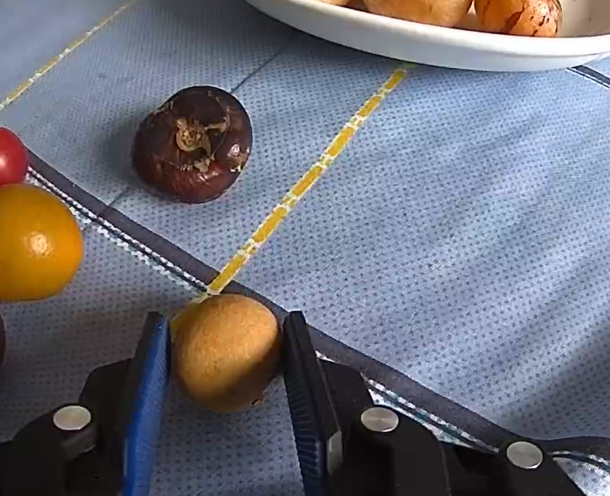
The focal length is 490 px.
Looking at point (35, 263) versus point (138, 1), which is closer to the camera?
point (35, 263)

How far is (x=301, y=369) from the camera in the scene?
0.100 metres

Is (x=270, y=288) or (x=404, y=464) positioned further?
(x=270, y=288)

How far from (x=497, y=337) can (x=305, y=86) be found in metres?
0.119

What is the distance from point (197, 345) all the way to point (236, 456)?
0.032 metres

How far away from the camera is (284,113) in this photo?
0.179m

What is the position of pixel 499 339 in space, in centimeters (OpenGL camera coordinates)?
(5.5, -2.6, -13.0)

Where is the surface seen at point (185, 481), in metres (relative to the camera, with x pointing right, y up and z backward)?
(-0.028, -0.060, -0.112)

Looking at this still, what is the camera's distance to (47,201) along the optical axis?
13.0cm

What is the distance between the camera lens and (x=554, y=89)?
0.180 m

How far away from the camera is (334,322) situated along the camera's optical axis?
0.136 meters

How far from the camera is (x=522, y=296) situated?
13.6 cm

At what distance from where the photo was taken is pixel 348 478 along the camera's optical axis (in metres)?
0.075

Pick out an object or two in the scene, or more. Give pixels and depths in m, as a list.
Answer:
- counter (463, 219): 0.151 m
- small tan fruit (224, 348): 0.110 m

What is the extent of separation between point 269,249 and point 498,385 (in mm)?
79

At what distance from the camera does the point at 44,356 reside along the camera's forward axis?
132mm

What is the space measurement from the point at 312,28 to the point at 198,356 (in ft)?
0.418

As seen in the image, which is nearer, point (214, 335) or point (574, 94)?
point (214, 335)
